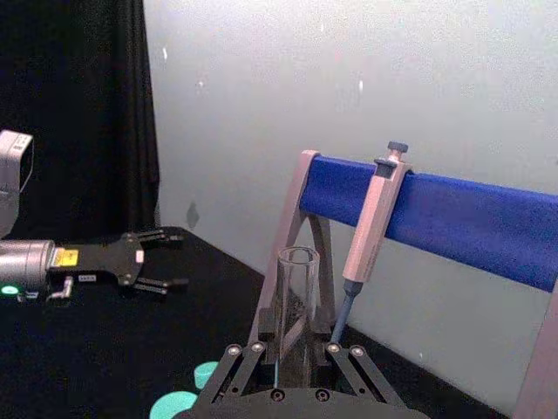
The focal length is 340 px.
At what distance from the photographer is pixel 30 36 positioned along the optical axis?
82.1 centimetres

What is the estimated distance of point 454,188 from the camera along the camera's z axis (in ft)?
0.97

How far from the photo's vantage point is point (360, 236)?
12.65 inches

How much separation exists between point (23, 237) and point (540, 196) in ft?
3.54

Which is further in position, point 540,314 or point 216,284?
point 216,284

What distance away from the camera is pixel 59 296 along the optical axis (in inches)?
14.26

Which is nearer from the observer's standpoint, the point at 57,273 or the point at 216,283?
the point at 57,273

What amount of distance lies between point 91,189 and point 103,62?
1.151 ft

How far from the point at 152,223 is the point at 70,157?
11.34 inches

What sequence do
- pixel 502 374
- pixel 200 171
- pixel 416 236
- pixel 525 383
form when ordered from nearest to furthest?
1. pixel 525 383
2. pixel 416 236
3. pixel 502 374
4. pixel 200 171

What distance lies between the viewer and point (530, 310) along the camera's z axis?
36.1 centimetres

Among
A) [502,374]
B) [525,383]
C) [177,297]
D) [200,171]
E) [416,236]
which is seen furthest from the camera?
[200,171]

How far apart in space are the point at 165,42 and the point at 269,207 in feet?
1.82

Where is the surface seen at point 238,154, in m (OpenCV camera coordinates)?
(-0.080, -0.114, 0.715)

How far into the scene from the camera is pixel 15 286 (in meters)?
0.36

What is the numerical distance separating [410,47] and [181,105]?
60.3cm

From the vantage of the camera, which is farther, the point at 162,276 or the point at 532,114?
the point at 162,276

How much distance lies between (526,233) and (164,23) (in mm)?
921

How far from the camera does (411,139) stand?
434mm

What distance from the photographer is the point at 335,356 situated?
132 millimetres

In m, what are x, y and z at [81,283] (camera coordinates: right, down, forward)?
(-0.226, 0.085, 0.394)

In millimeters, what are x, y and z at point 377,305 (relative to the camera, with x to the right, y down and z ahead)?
(148, 140, 500)

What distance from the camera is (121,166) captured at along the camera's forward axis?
99.6cm
